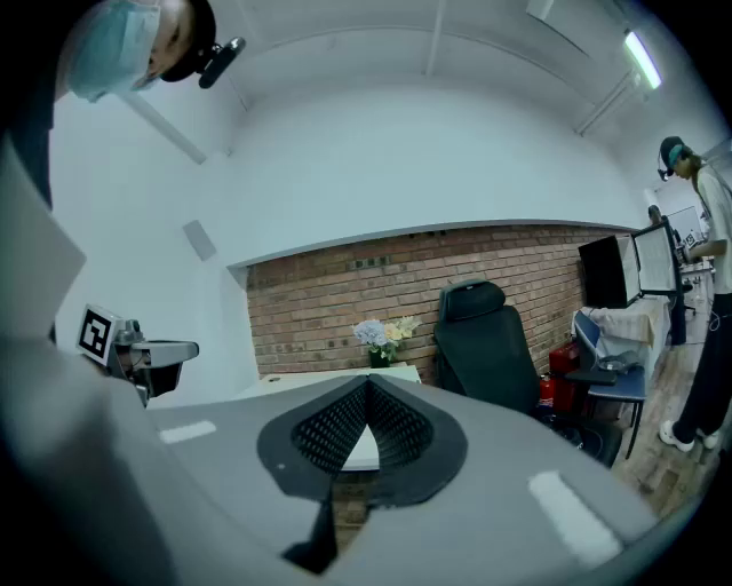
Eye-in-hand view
Please compute the straight-line distance between the point at (511, 403) and the point at (402, 321). I need it in cm.

Roughly 61.6 cm.

The point at (311, 363) closer than 50 cm to the lens?

No.

depth check: the point at (511, 403) beyond the point at (273, 271)?

No.

In this picture, how far from the camera is the point at (410, 271) (cm)?

Roughly 90.9 cm.

How far does the point at (491, 356) lie from the point of view of this shot (cm)?

Roughly 64.0 cm.

Camera-to-point at (402, 321) range (cm)?

Roughly 73.9 cm.

Please report the distance between the lens and the point at (415, 231). I need it in cm.

Roughly 84.0 cm.

what's the real distance the point at (273, 271) to the point at (410, 271)
I need it in cm.

Roughly 78.5 cm.

